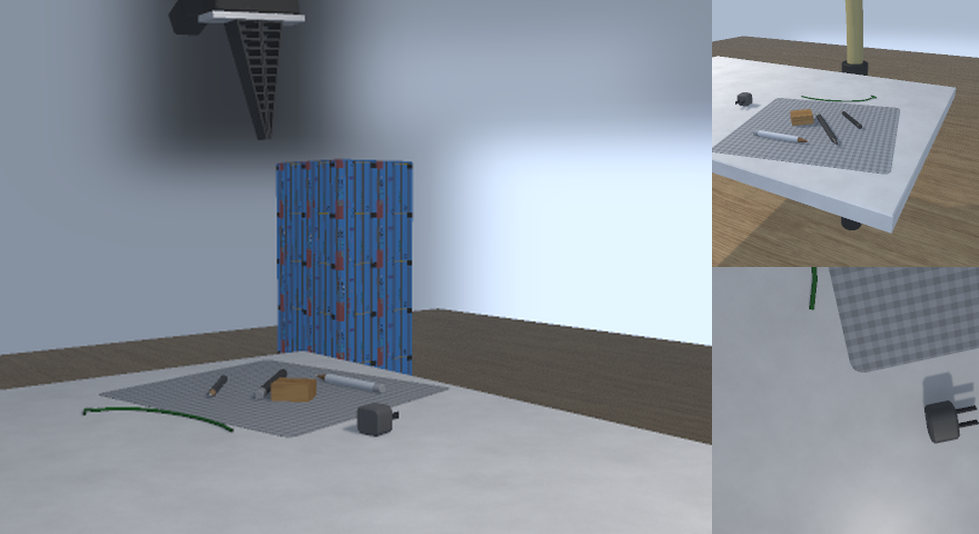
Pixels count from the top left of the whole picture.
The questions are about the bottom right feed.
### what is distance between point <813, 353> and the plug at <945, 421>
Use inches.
Straight line: 4.5 in.

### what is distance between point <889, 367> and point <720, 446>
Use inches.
Straight line: 6.0 in.

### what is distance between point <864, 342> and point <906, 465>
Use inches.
Straight line: 4.5 in.

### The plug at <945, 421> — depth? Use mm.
Its depth is about 398 mm.

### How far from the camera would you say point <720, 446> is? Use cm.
It's roughly 42.8 cm from the lens.

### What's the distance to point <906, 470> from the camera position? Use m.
Point <906, 470> sits about 0.443 m away.

